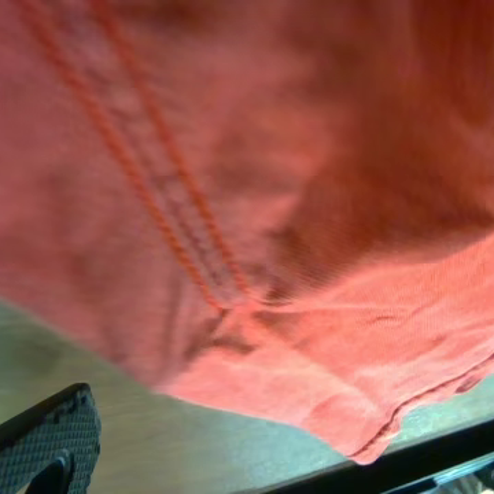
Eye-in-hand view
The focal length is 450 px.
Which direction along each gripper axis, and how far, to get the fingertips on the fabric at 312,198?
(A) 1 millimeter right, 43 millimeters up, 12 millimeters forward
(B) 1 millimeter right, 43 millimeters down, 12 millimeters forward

A

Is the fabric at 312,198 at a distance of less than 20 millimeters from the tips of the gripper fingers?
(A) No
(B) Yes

A

